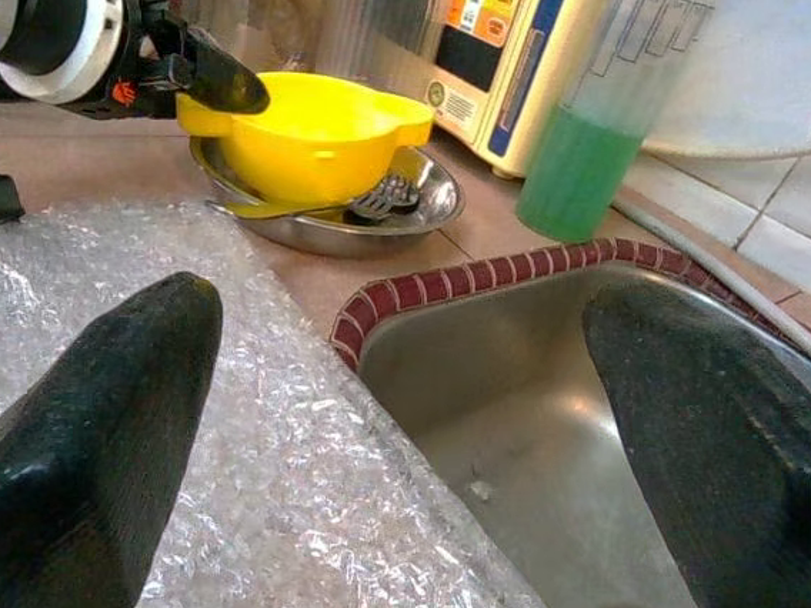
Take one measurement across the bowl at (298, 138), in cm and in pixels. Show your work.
Physical size ≈ 12.3 cm
Opposite edges: (213, 138), (427, 138)
Size in pixels = 427 - 213 = 214 px
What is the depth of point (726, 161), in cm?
46.4
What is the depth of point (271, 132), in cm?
28.6
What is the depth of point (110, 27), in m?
0.224
